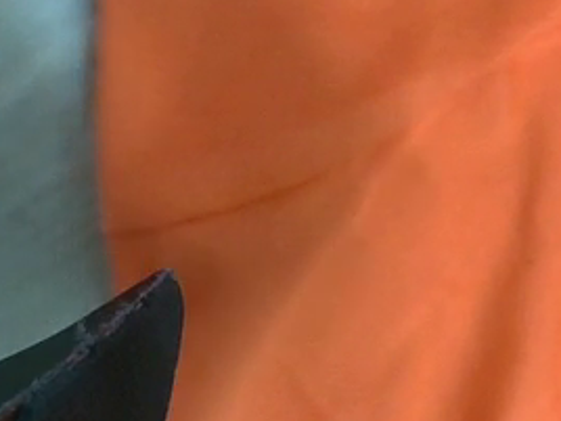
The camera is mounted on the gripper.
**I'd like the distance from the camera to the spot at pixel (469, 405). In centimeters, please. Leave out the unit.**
21.0

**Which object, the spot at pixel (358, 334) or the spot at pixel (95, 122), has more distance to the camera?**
spot at pixel (358, 334)

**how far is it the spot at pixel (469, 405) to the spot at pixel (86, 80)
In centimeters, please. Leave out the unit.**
12.4

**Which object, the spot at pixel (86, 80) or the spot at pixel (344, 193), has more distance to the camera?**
spot at pixel (344, 193)

